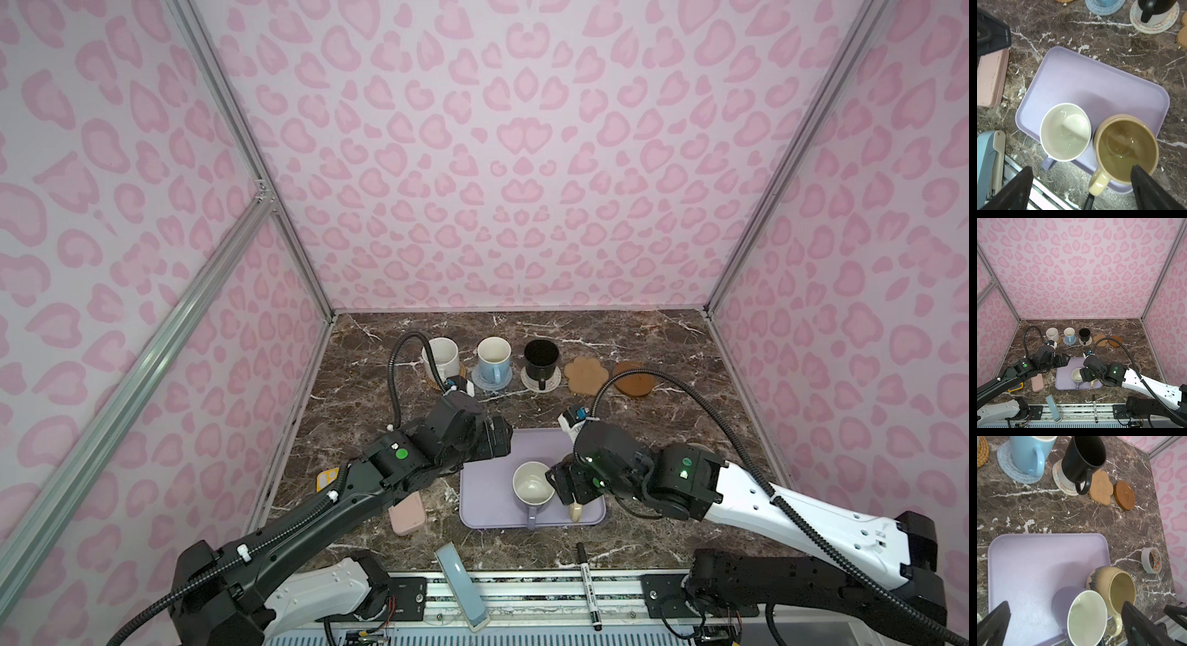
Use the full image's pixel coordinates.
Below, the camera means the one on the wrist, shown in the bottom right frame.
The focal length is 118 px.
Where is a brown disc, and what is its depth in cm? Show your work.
Location: (1124, 495)
Opposite edges: (1117, 482), (1131, 509)
Size in the image = √((1131 − 1117)² + (509 − 482)²) = 30 px
True size ≈ 10.9 cm
Distance from the camera = focal length × true size / size in the image = 118 × 10.9 / 30 = 42.9 cm
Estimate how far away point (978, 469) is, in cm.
24.5
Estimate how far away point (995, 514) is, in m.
0.24
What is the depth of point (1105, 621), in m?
0.22
